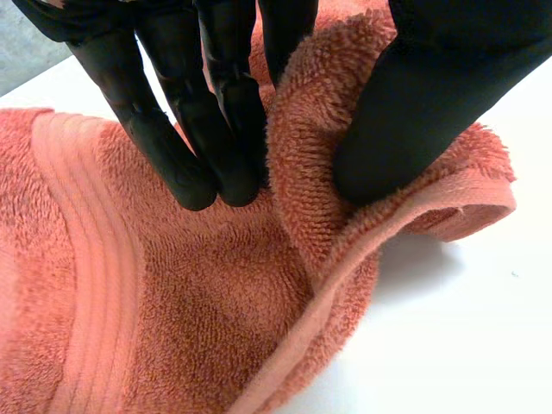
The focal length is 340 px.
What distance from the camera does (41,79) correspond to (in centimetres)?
51.7
